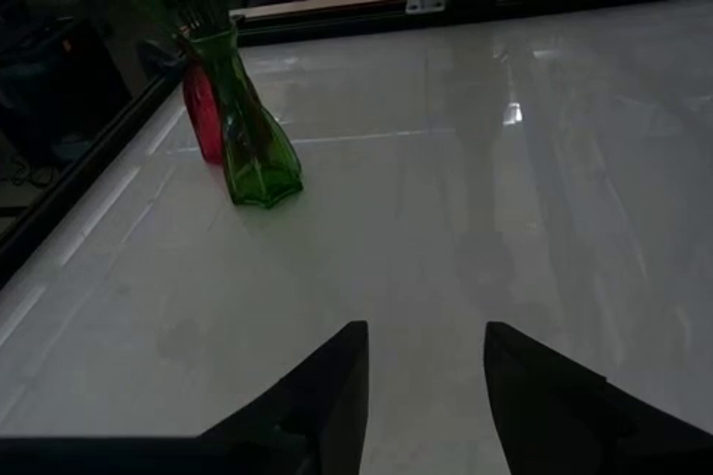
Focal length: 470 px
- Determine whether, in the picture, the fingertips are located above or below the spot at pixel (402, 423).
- above
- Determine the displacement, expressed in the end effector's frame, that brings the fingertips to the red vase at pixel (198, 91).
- left by 16.4 centimeters, up by 5.8 centimeters and forward by 30.1 centimeters
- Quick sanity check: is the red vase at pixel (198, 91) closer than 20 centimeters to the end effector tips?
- no
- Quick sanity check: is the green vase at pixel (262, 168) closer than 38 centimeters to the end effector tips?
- yes
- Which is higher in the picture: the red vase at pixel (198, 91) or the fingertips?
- the red vase at pixel (198, 91)
